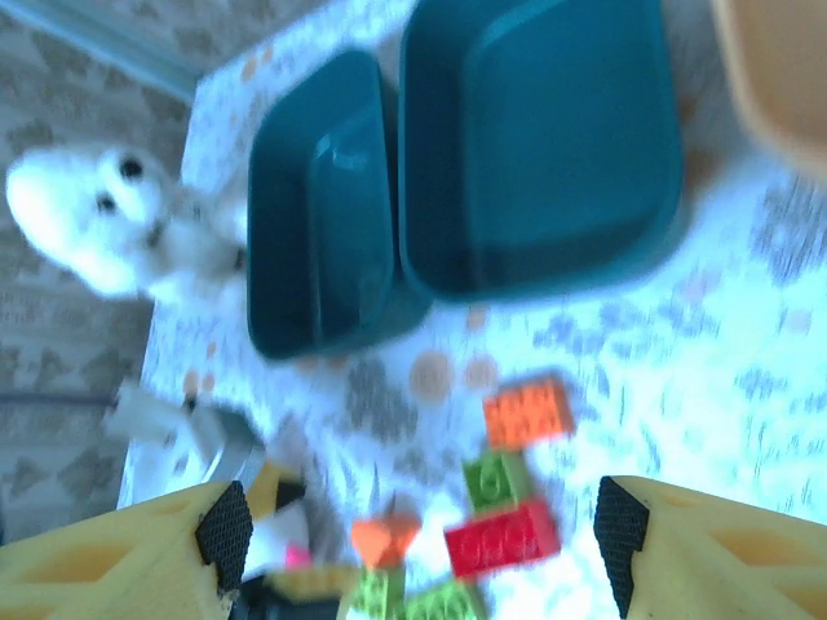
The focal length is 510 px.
does the gripper need to shift right to line up with the orange container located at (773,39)
yes
From the wrist cam's point of view, where is the lime green lego located at (449,594) relative to the gripper's aim, horizontally and vertically, in mm? Number only. Positive means right and down.
(20, 224)
Based on this wrist cam shot, is the green brick located at (498,481) left of where the TCP is now?
no
would 400 millimeters of forward travel leave the gripper short of the green brick located at (498,481)
no
From the tips of the fingers, how far forward along the approach axis is the orange container, in mm? Number only.
221
Figure out if the end effector must move up or down in its own image frame to point at the orange container.
up
What's the z-distance of the lime green lego located at (449,594) from the camera, in mm? Number only.
315
